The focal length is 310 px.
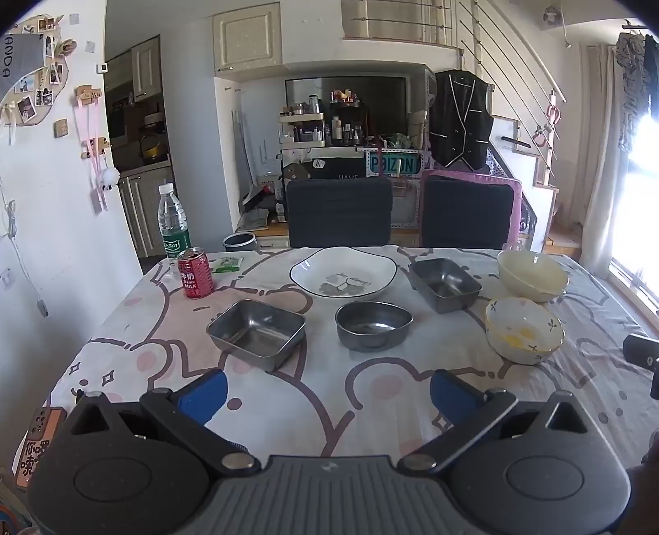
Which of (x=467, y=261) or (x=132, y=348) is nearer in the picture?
(x=132, y=348)

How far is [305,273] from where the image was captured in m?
0.65

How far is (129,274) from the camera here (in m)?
1.14

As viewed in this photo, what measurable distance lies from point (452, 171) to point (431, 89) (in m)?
0.60

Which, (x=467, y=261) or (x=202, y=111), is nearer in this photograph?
(x=467, y=261)

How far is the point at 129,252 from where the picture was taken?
1.14 metres

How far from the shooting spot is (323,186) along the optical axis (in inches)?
40.51

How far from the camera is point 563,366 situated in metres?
0.39

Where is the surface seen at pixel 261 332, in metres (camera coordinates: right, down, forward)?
(-0.112, 0.053, 0.508)

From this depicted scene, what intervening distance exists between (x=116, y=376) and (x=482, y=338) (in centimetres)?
61.6

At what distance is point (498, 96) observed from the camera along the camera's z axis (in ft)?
5.15

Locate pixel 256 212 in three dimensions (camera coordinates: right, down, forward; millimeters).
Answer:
(-596, -735, 2448)

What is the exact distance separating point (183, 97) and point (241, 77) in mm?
471

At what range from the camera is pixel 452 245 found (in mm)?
1201

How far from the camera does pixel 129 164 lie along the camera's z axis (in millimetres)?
2216

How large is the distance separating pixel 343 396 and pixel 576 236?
3.14 m

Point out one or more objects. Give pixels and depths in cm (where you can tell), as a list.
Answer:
- red can (195,273): 57.7 cm
- green packet (225,263): 72.9 cm
- patterned tablecloth (329,403): 38.3 cm
- cream bowl (531,269): 59.5 cm
- oval steel bowl (373,324)
- water bottle (173,222)

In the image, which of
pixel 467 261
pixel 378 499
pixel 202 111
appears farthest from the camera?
pixel 202 111
